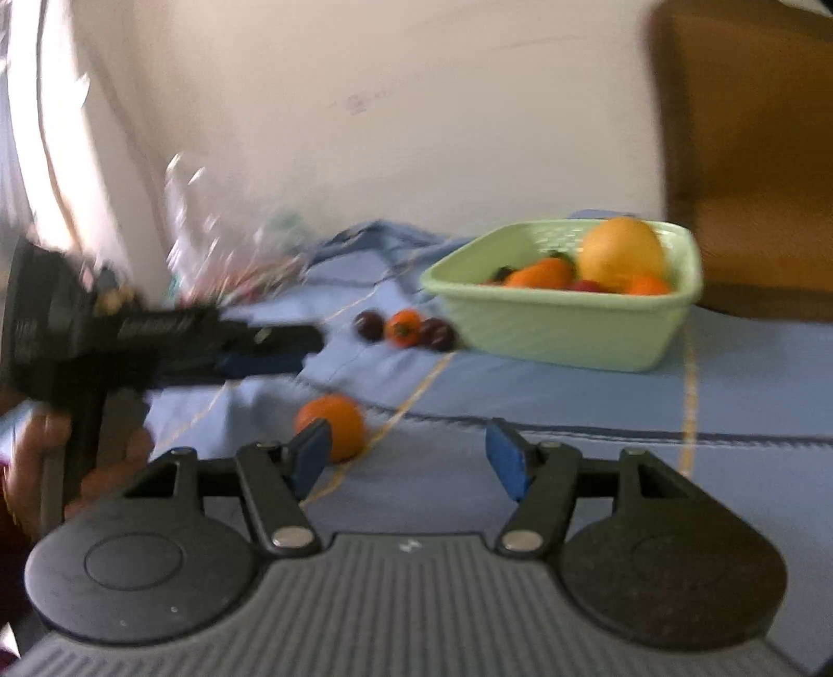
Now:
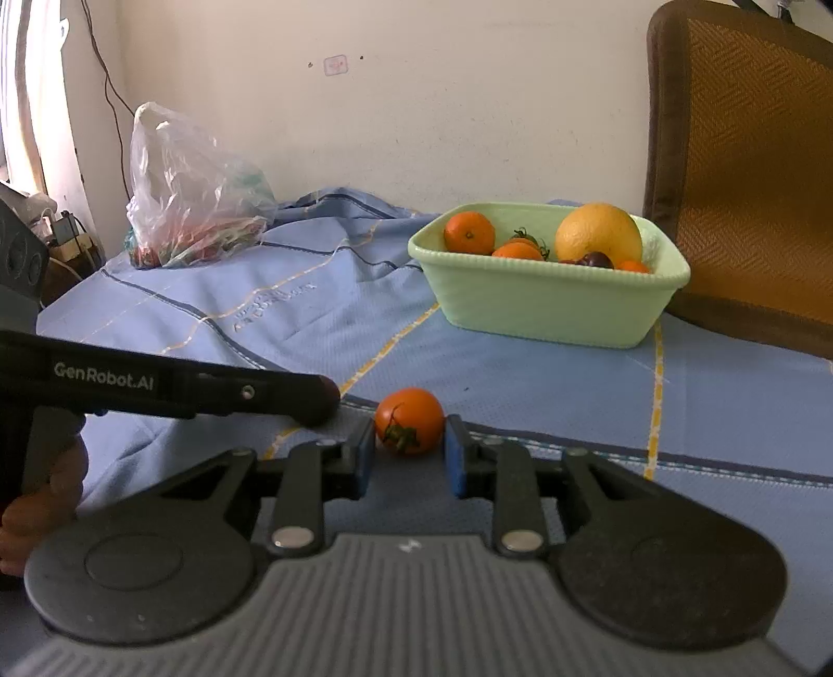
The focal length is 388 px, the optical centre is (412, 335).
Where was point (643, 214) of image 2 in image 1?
[663, 214]
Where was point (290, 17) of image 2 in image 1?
[304, 61]
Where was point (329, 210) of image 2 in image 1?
[367, 244]
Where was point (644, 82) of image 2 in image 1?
[646, 85]
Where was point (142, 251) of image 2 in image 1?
[188, 298]
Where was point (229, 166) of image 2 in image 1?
[266, 210]
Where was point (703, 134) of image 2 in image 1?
[708, 127]
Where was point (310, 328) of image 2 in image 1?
[364, 355]
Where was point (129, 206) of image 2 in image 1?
[171, 254]
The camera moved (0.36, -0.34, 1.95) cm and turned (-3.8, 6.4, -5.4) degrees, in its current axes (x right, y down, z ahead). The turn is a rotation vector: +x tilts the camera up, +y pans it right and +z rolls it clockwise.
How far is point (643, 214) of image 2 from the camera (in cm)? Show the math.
Same point in image 1: (663, 214)
Lens distortion: too large to triangulate
Depth ≈ 31.4 cm
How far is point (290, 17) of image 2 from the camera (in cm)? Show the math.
Same point in image 1: (304, 61)
Lens distortion: too large to triangulate
Depth ≈ 35.4 cm
